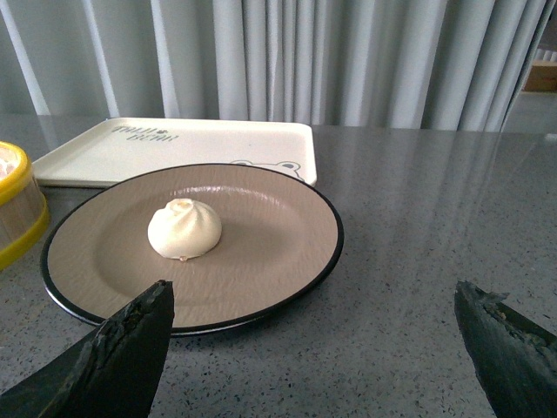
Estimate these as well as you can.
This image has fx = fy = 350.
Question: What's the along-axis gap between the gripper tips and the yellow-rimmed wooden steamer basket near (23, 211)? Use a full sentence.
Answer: The remaining forward travel before the fingers are even with the yellow-rimmed wooden steamer basket near (23, 211) is 19.9cm.

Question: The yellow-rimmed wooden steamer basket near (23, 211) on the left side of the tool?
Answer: Yes

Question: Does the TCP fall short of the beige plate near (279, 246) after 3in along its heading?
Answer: Yes

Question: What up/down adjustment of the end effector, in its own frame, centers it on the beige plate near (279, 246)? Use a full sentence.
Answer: The gripper's vertical error to the beige plate near (279, 246), expressed in its own frame, is 10.0cm down.

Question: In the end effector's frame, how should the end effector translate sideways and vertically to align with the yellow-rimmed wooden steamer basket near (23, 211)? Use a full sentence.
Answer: Aligning the claw with the yellow-rimmed wooden steamer basket near (23, 211) in the gripper's frame takes 24.5cm to the left and 8.8cm down.

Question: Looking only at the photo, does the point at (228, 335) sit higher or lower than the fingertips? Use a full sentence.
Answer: The point at (228, 335) is lower in the photo.

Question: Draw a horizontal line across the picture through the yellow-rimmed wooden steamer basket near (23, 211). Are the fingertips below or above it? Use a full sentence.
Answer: In the picture, the fingertips are below the yellow-rimmed wooden steamer basket near (23, 211).

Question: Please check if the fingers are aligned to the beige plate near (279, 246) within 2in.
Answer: No

